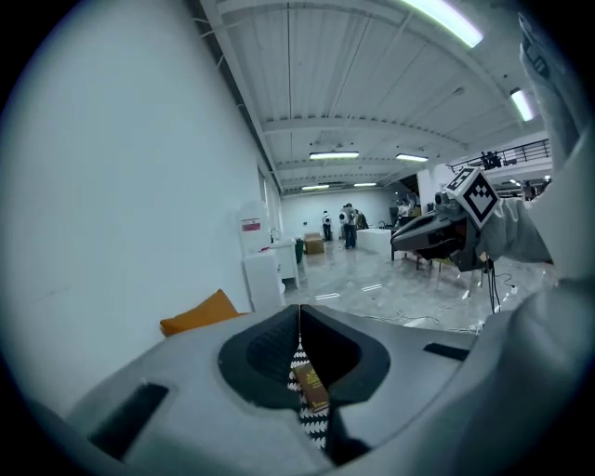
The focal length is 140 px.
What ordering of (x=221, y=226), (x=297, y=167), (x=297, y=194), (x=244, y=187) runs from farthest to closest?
1. (x=297, y=194)
2. (x=297, y=167)
3. (x=244, y=187)
4. (x=221, y=226)

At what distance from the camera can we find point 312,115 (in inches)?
76.08

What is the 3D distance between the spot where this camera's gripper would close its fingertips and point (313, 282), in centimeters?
250.6

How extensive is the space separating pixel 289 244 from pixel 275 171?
247.8 cm

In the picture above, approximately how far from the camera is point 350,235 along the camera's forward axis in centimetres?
441.4

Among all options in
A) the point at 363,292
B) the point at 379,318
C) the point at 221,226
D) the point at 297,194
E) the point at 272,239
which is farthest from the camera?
the point at 297,194

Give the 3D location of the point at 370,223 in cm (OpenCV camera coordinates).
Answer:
(253.1, -47.4, 450.3)

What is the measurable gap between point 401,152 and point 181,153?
4.894m

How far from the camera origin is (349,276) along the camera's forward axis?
248.1 centimetres

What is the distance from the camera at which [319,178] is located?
165.58 inches

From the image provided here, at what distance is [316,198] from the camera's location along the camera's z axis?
4382 millimetres

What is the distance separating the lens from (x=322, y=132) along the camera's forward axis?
2420 mm

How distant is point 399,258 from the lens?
9.438ft

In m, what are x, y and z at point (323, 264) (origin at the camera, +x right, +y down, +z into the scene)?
(0.639, 0.667, 3.368)

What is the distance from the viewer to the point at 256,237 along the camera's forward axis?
1.230 meters

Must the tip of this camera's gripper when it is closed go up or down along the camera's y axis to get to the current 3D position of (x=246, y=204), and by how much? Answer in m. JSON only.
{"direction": "up", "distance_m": 0.345}

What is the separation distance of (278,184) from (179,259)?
4.047 metres

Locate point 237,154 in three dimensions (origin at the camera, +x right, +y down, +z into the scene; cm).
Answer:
(-68.8, -95.9, 142.1)

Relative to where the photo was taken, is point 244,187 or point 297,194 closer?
point 244,187

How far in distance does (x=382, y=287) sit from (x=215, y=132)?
2.716m

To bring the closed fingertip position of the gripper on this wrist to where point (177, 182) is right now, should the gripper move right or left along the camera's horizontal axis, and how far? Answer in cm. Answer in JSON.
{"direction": "left", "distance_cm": 59.4}

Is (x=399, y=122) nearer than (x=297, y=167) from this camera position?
Yes

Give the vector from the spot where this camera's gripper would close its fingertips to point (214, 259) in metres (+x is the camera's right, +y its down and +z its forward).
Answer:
(-0.532, 0.090, 0.701)

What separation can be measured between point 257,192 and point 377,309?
241.0 centimetres

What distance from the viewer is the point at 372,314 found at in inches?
53.01

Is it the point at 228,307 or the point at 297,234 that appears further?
the point at 297,234

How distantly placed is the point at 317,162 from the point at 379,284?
3.438m
